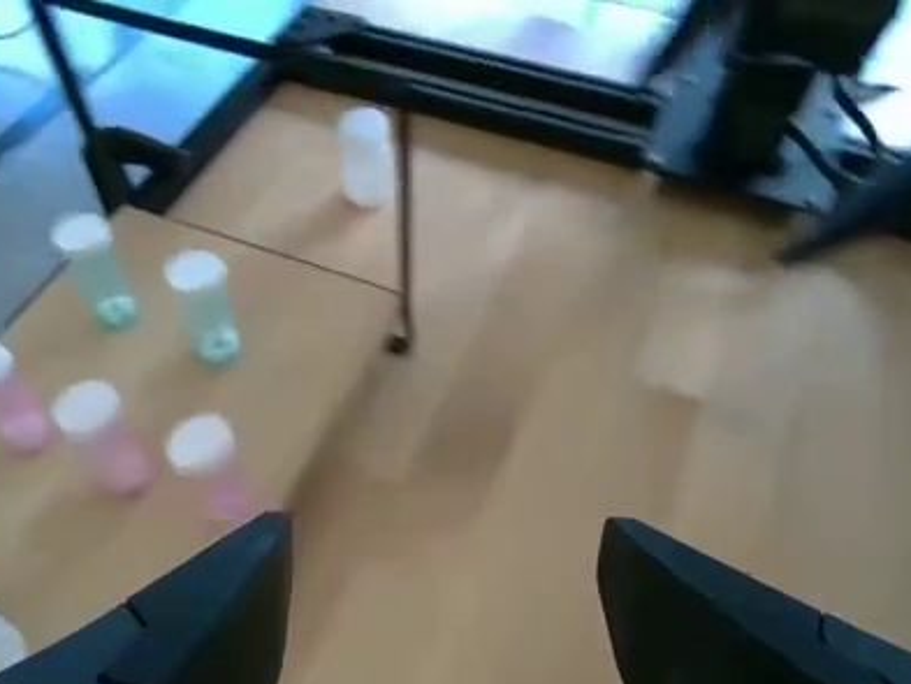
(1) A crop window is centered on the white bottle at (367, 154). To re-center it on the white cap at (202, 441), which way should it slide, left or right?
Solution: left
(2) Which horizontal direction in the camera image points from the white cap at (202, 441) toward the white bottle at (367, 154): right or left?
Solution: right
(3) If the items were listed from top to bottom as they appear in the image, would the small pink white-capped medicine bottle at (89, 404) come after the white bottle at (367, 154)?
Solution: yes
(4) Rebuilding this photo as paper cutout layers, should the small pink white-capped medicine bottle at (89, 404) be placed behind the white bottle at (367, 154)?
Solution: no
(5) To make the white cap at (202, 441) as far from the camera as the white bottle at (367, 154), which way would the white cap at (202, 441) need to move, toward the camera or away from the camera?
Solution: away from the camera
